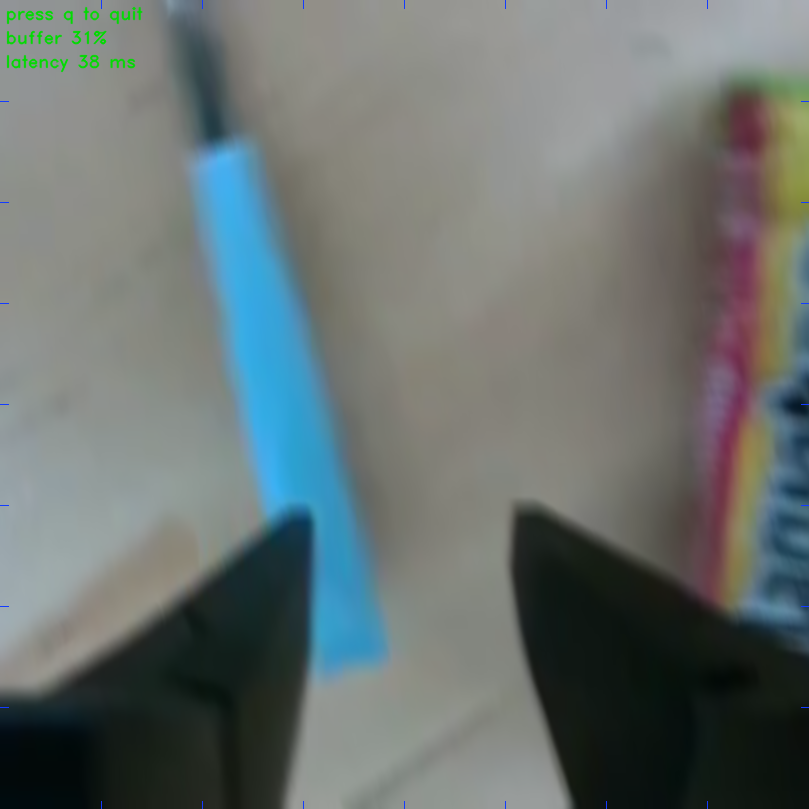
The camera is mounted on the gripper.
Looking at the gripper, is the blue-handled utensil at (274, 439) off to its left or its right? Left
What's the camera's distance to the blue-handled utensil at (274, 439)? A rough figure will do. 11 cm
